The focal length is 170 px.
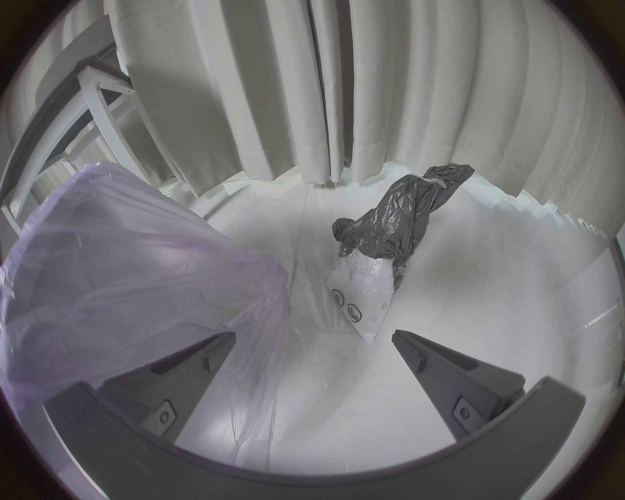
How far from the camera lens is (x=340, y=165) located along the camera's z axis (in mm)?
289

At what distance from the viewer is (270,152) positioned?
0.31 meters

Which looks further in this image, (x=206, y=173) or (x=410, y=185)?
(x=206, y=173)

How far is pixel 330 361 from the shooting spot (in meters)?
0.18

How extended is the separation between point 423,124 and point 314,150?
0.767 feet

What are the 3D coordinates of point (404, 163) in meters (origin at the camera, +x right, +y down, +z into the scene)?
(0.220, -0.209, 0.347)

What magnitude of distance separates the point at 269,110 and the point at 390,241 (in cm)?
32.0

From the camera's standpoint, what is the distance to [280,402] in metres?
0.16

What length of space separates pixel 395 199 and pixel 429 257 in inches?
7.79

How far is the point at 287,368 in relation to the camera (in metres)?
0.19

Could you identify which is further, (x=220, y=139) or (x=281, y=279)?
(x=220, y=139)

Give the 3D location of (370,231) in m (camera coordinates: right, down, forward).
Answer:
(0.042, -0.014, 0.119)

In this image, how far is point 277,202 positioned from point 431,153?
35.2cm

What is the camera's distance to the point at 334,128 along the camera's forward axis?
0.23 m

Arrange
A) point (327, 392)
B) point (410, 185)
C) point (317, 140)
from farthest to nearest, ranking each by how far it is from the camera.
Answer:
point (317, 140), point (327, 392), point (410, 185)

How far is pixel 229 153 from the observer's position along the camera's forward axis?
0.37 meters

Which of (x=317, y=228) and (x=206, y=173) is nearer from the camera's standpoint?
(x=317, y=228)

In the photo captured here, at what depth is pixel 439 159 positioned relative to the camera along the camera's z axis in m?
0.28

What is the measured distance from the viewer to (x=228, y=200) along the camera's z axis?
398mm

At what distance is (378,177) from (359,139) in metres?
0.15

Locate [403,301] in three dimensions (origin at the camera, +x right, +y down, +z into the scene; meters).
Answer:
(0.126, 0.071, 0.212)

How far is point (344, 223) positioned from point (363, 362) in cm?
17.3

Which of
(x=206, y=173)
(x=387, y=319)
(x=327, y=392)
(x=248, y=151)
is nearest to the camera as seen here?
(x=327, y=392)
